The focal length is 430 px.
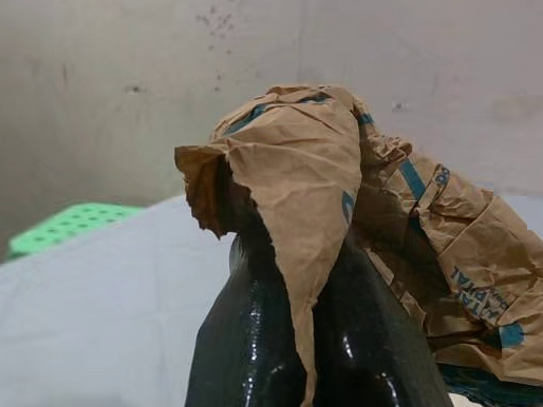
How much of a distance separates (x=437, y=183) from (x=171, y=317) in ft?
0.830

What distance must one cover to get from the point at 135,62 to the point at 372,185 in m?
0.942

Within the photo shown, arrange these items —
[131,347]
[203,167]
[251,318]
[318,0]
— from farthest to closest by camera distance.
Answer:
[318,0] > [131,347] > [203,167] > [251,318]

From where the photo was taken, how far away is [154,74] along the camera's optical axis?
0.928m

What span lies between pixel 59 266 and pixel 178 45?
0.648 metres

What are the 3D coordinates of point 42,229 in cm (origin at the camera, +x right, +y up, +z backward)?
(-45.2, -5.1, -82.5)

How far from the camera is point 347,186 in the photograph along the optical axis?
83mm

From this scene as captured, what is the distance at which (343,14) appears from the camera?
2.674 ft

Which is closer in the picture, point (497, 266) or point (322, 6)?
point (497, 266)

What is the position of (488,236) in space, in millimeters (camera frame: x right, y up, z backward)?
(50, -8, -100)

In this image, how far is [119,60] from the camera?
0.951 m

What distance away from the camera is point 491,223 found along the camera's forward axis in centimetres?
10.1

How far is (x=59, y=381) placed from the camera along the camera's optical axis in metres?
0.247

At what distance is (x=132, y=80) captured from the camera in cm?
95.1

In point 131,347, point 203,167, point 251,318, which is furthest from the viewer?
point 131,347

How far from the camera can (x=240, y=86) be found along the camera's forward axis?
874mm

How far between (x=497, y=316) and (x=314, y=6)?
829 mm

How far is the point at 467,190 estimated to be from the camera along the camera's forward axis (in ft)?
0.349

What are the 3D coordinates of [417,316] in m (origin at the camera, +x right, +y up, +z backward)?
(0.035, -0.027, -0.104)

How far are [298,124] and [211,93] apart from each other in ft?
2.760

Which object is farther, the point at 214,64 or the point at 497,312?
the point at 214,64

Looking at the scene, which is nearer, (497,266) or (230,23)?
(497,266)

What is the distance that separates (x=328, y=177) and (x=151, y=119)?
0.938m
